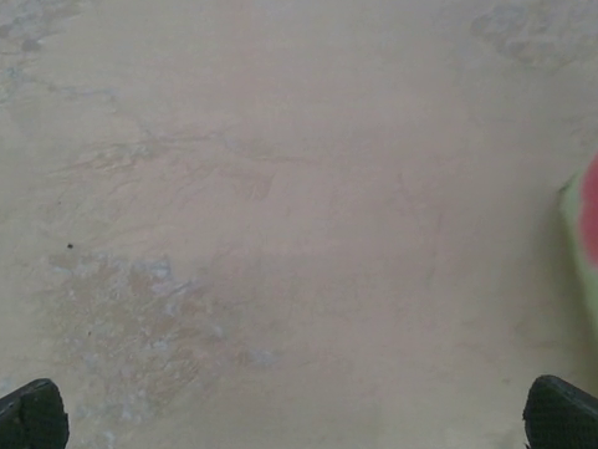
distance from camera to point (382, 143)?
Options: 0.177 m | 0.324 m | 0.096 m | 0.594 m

0.324 m

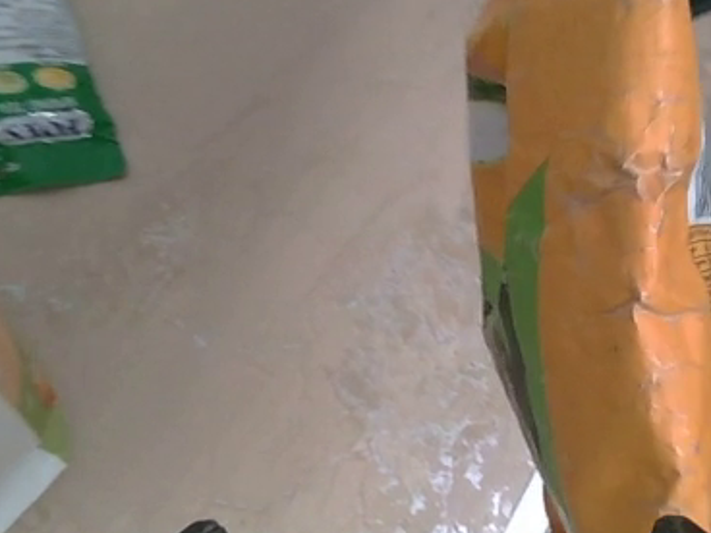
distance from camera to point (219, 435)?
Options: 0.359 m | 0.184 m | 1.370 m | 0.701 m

0.359 m

